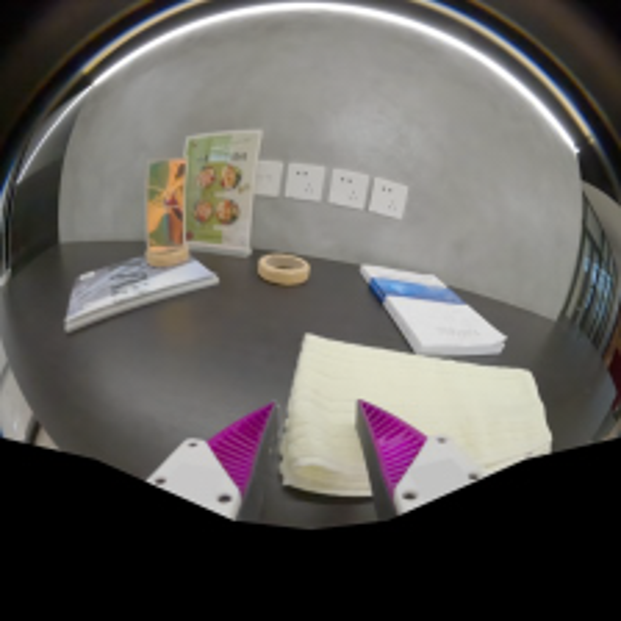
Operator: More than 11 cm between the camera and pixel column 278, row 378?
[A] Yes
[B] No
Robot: [A] Yes
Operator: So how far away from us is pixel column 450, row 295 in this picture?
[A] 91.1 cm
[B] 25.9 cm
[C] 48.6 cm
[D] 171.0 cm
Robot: [C] 48.6 cm
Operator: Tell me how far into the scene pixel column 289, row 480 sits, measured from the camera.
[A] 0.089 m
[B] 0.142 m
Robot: [B] 0.142 m
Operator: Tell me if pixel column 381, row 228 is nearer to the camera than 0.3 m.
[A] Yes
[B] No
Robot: [B] No
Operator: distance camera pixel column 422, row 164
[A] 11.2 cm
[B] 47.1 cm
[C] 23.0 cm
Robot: [B] 47.1 cm
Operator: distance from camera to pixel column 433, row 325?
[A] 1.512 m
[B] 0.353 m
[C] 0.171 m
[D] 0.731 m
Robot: [B] 0.353 m
